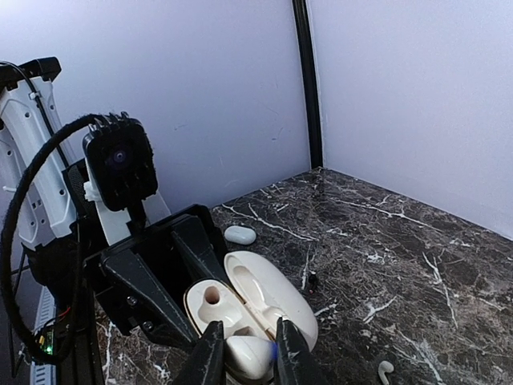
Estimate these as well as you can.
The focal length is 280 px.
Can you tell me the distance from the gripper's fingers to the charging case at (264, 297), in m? The Euclidean distance from the gripper fingertips to the charging case at (264, 297) is 0.016 metres.
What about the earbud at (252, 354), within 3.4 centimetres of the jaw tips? Yes.
